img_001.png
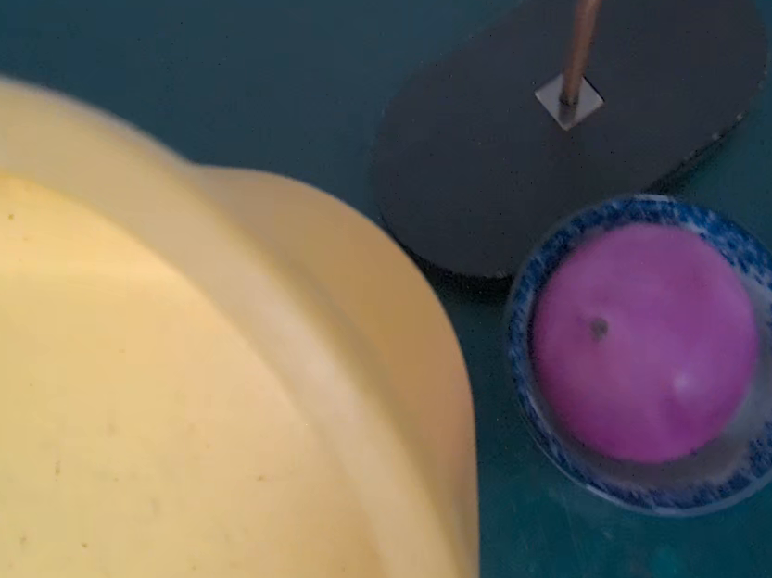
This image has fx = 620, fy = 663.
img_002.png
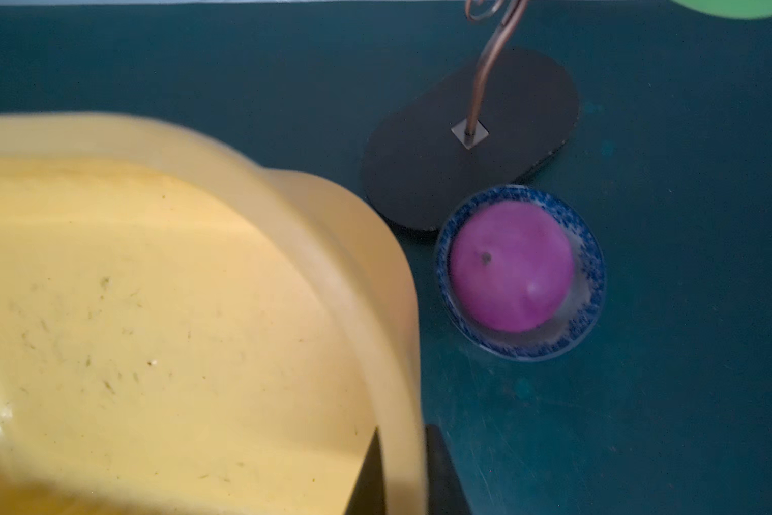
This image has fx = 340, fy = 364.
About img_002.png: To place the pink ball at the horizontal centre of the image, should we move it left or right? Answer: left
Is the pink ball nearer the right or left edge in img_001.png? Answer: right
